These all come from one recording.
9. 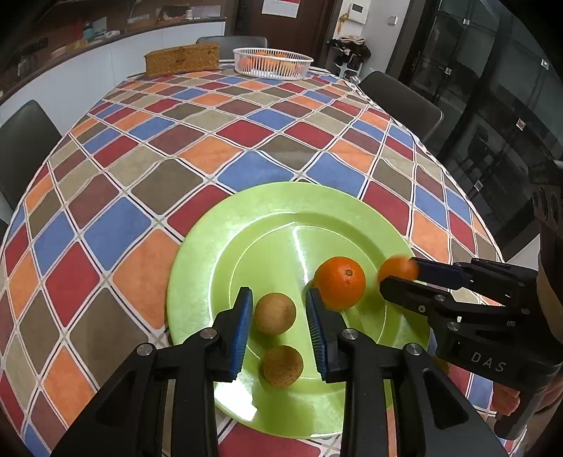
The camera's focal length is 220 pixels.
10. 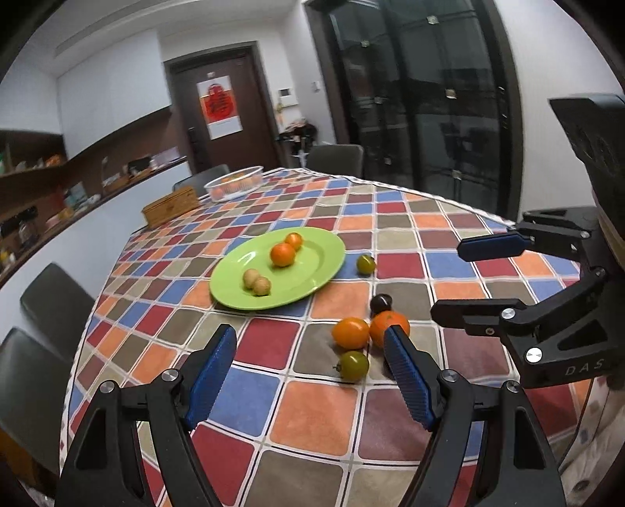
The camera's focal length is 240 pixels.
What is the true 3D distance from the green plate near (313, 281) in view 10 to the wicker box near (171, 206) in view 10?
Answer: 85.0cm or so.
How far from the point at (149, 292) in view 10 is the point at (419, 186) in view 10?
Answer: Just about 166.6cm.
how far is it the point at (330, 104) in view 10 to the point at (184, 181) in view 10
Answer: I get 136.8cm.
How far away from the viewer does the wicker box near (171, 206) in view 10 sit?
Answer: The camera is 86.9cm from the wicker box near (171, 206) in view 10.
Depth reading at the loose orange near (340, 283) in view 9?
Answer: About 14.2cm.
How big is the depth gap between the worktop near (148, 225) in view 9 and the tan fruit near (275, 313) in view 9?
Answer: by 6.3cm
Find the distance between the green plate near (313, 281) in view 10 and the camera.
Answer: Maybe 31.7cm.
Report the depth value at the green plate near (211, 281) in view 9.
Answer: The green plate near (211, 281) in view 9 sits about 14.9cm away.
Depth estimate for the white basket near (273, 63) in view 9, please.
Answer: Maybe 47.1cm.
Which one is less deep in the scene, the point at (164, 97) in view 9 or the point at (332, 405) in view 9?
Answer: The point at (332, 405) in view 9 is nearer.
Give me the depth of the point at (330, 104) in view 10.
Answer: Looks like 171.3cm.
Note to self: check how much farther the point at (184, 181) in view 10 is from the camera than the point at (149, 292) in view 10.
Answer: I'd say 78.0cm.
